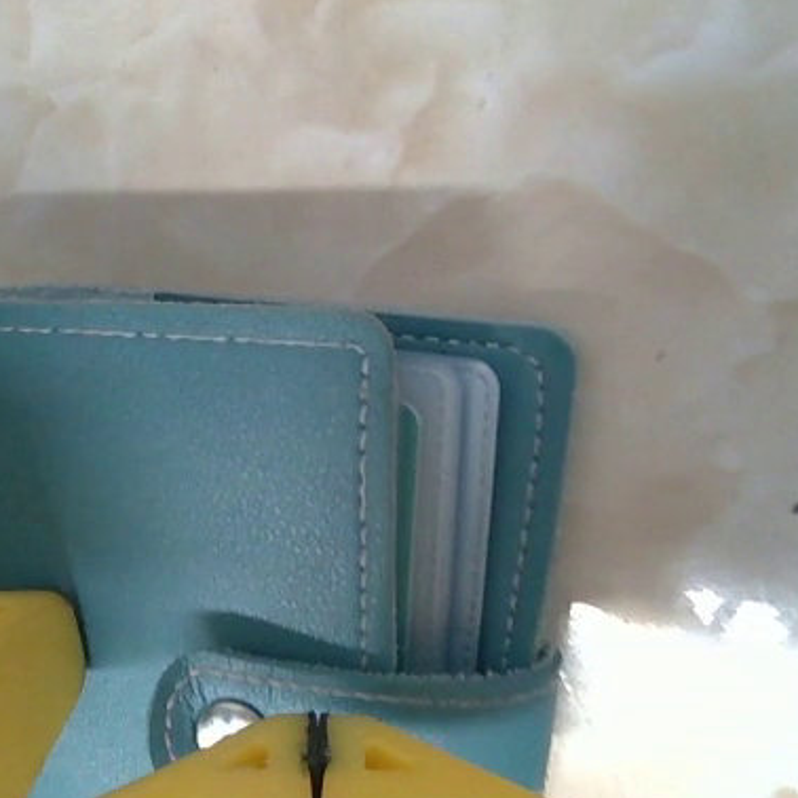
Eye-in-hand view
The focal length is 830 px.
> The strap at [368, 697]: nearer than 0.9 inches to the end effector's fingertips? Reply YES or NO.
YES
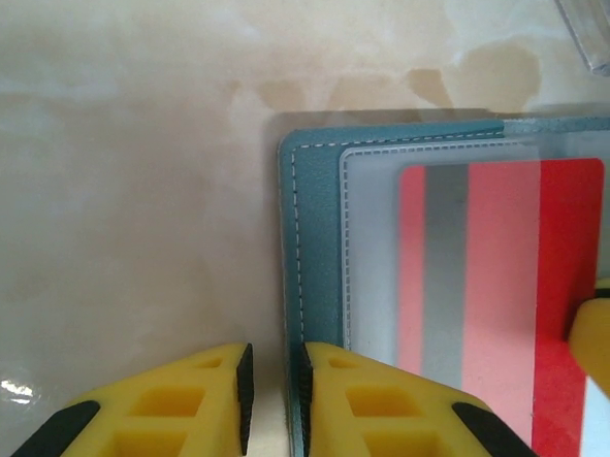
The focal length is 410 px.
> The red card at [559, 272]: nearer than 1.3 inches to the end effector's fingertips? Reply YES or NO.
NO
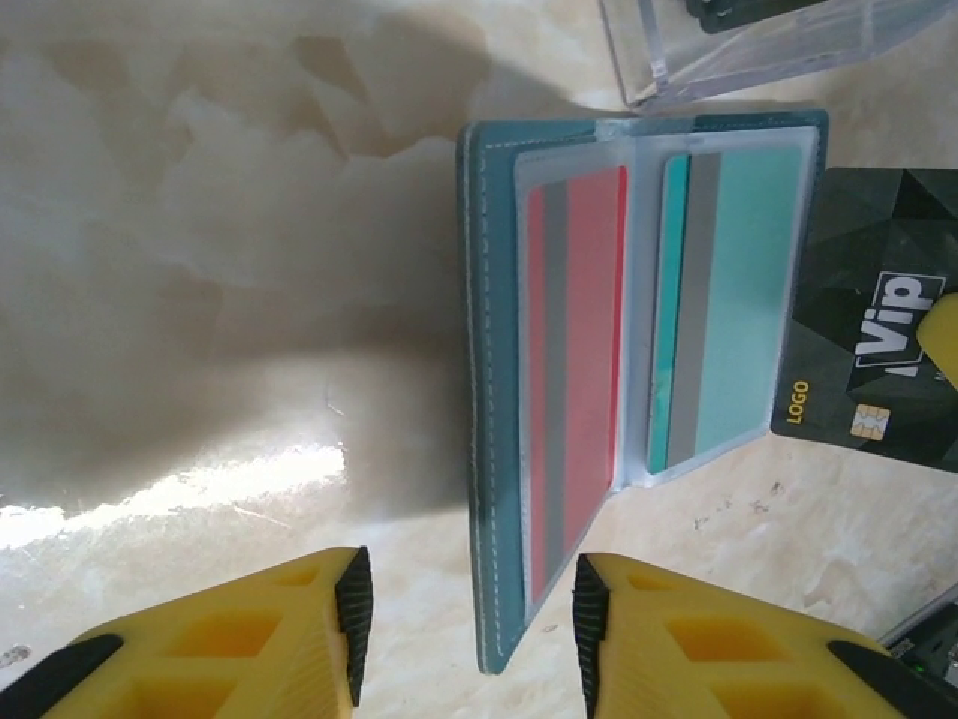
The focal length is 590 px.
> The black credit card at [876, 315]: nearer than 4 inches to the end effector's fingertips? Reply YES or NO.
NO
